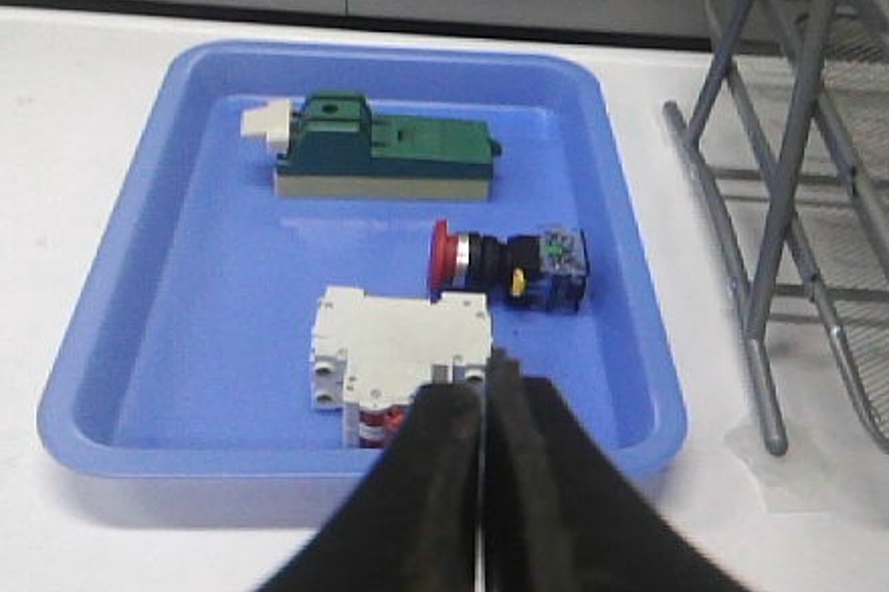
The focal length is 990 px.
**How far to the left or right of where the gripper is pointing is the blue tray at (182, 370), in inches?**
left: 5.1

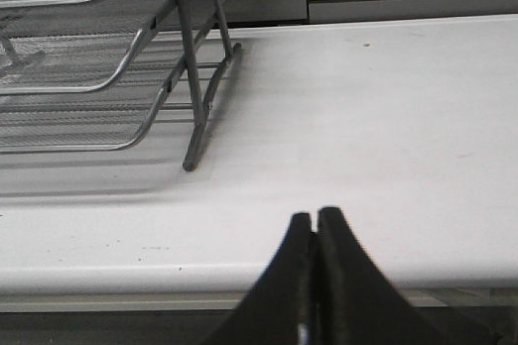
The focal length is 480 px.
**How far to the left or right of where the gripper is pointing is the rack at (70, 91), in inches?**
left: 7.1

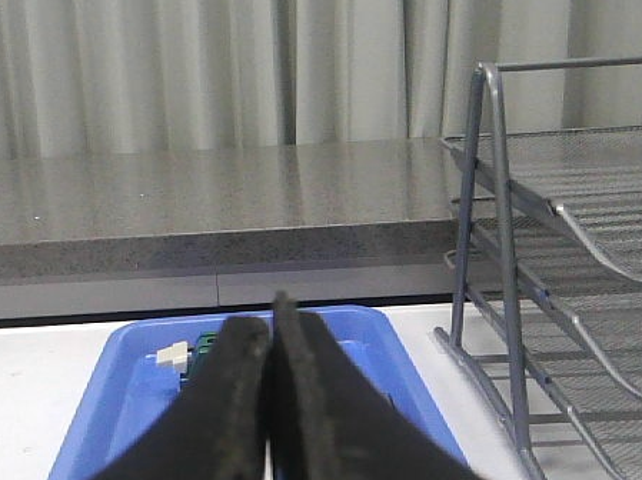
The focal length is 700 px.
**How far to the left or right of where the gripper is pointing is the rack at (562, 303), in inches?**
right: 6.9

